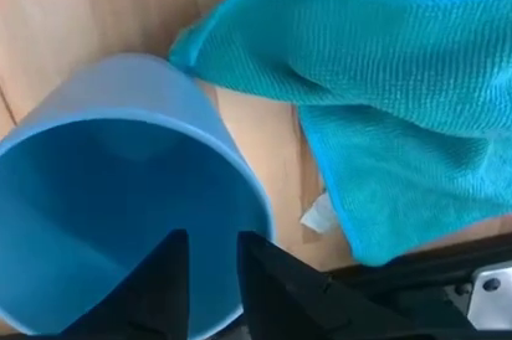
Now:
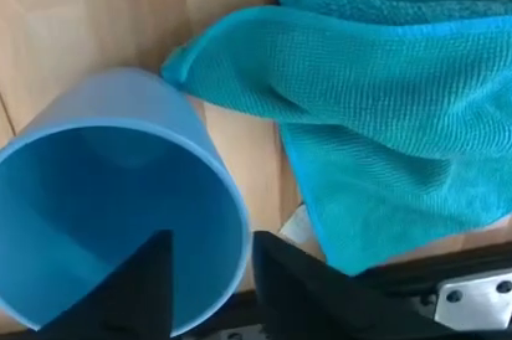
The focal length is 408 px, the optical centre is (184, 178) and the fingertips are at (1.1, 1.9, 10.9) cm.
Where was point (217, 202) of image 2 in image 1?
[234, 194]
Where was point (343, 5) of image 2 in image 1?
out of view
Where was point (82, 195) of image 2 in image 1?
[89, 190]
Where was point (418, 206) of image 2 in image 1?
[451, 189]
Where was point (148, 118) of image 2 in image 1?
[156, 107]
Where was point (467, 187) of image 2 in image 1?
[506, 167]
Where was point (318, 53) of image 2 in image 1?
[341, 25]
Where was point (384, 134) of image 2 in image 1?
[417, 112]
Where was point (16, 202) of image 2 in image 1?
[14, 202]
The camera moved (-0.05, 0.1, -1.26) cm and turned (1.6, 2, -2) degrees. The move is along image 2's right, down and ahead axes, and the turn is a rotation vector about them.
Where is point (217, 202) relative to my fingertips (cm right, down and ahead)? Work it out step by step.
Match in image 1: (234, 194)
Lens distortion: small
With the camera's turn undone = (234, 194) rotated by (-1.6, -2, 2) degrees = (219, 207)
Disparity in y = 207 - 202 = 5 px, too small to triangulate
Depth ≈ 13.5 cm
Right of the camera = (x - centre x) * depth / focal length = (217 - 184) * 13.5 / 408 = 1.1 cm
Down from the camera = (y - centre y) * depth / focal length = (202 - 178) * 13.5 / 408 = 0.8 cm
Offset = (right, down, depth) - fingertips = (1.1, 0.8, 13.5) - (1.1, 1.9, 10.9) = (0.0, -1.1, 2.6) cm
Between the fingers? no
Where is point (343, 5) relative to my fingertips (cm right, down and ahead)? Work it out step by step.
Match in image 1: out of view, so can't triangulate
Depth ≈ 15.0 cm
Right of the camera = (x - centre x) * depth / focal length = (343 - 184) * 15.0 / 408 = 5.8 cm
Down from the camera = (y - centre y) * depth / focal length = (5 - 178) * 15.0 / 408 = -6.4 cm
Offset = (right, down, depth) - fingertips = (5.8, -6.4, 15.0) - (1.1, 1.9, 10.9) = (4.7, -8.3, 4.1) cm
Between the fingers? no
